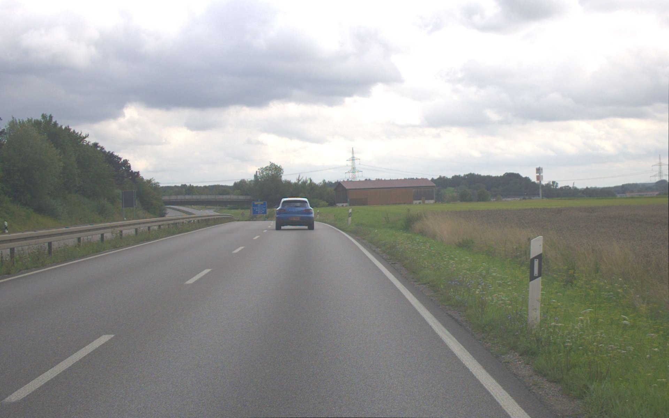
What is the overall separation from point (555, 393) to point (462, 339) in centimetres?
310

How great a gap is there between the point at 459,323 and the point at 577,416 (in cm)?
574

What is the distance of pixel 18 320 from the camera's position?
1464 cm

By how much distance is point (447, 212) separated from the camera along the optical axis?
5413 cm

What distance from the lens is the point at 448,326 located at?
1362 centimetres

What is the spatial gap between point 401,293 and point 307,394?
9.29 meters

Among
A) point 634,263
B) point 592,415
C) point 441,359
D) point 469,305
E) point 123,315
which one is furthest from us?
point 634,263

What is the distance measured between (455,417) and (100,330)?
20.5 feet

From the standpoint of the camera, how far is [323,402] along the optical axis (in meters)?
8.74

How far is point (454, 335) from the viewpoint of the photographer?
41.9ft

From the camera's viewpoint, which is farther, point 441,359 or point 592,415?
point 441,359

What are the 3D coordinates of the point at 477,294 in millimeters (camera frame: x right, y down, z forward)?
(2037, 1247, 16765)

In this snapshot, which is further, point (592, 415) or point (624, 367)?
point (624, 367)

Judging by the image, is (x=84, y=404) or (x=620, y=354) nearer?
(x=84, y=404)

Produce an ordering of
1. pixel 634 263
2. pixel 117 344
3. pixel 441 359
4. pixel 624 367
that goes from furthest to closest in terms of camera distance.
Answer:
pixel 634 263
pixel 117 344
pixel 441 359
pixel 624 367

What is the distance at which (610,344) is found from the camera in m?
10.6

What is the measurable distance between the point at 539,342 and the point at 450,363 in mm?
1168

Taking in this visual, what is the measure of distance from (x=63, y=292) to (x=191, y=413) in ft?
35.9

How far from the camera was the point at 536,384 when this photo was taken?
9664 mm

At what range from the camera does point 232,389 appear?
9348 mm

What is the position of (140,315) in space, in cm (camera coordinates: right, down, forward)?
(-241, 138, 1499)

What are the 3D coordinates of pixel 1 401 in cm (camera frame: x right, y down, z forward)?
(-241, 142, 869)

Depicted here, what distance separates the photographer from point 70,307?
16.2m
